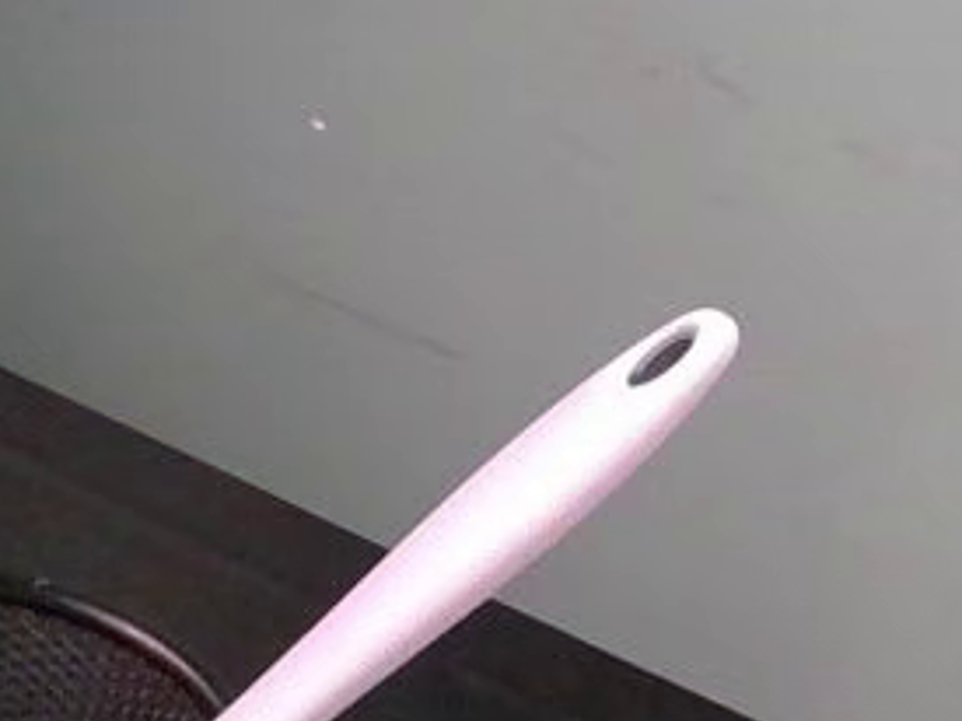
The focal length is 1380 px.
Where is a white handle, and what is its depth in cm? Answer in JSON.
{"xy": [529, 495], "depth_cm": 17.4}
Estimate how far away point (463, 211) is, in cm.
72.5
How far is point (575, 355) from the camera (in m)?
0.73
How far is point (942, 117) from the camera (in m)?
0.64
